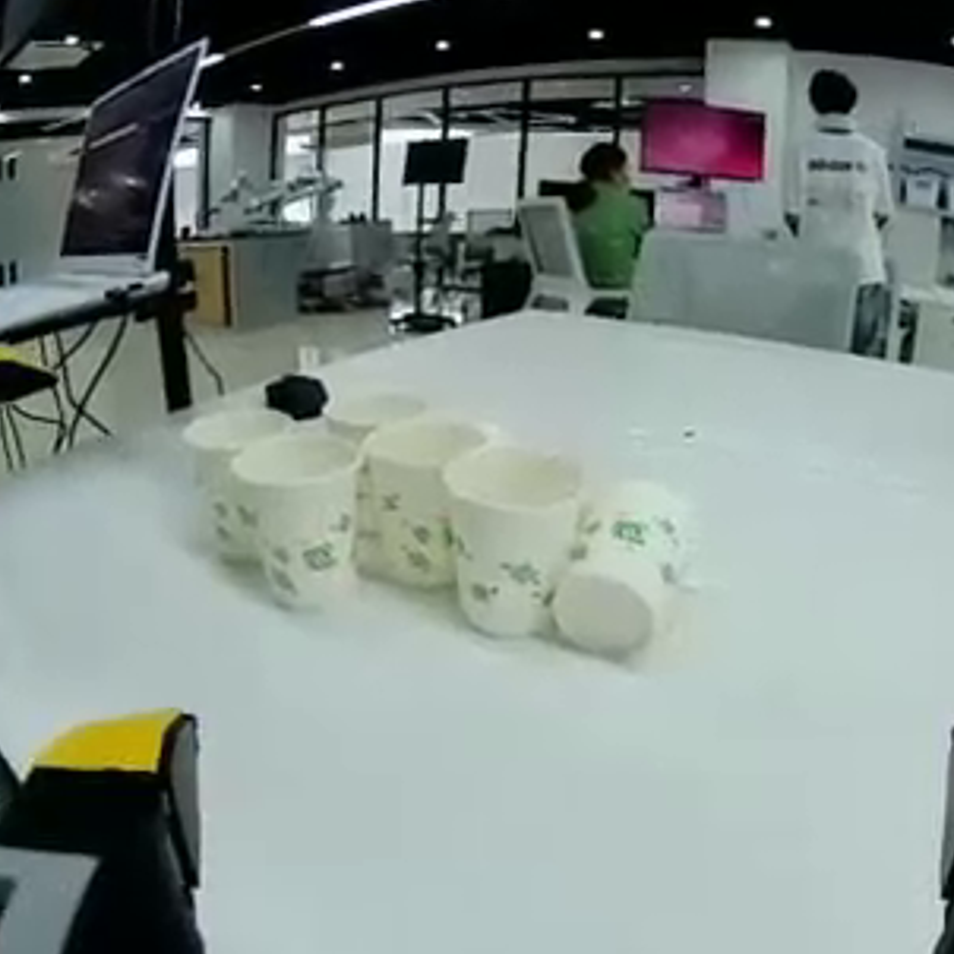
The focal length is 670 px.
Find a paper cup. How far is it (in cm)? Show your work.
Pixel: (633, 557)
Endpoints: (574, 550), (678, 588)
Span in the image = √((678 - 574)² + (588 - 550)²) = 111 px
True span ≈ 5.7 cm
Distance = focal length · true span / span in the image = 670 · 5.7 / 111 = 34.4 cm
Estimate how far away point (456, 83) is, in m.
5.252
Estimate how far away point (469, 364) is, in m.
0.923
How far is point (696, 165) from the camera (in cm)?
295.8
